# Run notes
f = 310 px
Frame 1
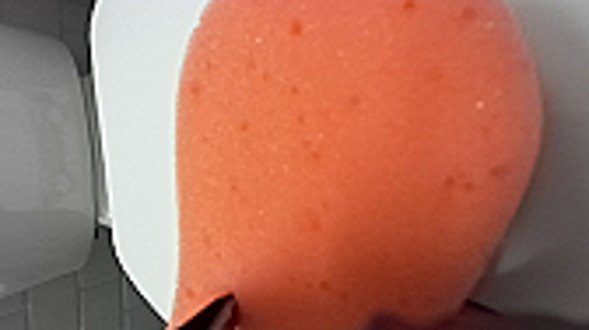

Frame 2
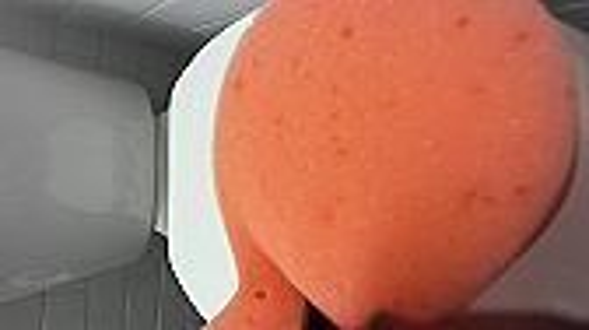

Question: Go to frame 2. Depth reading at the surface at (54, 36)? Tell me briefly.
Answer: Maybe 56.2 centimeters.

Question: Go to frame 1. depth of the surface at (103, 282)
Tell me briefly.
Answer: I'd estimate 62.0 centimeters.

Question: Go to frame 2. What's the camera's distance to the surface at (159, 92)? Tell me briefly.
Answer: 70.8 centimeters from the camera.

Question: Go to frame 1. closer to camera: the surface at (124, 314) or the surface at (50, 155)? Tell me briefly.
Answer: The surface at (50, 155) sits closer.

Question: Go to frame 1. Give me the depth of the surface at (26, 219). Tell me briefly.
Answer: The depth is 31.5 centimeters.

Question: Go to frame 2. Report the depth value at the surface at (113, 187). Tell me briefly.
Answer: I'd estimate 44.2 centimeters.

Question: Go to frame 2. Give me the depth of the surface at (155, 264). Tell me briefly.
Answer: Roughly 76.2 centimeters from the viewpoint.

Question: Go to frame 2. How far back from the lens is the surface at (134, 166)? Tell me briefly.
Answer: 45.6 centimeters.

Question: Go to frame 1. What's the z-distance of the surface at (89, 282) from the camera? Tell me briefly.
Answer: 60.0 centimeters or so.

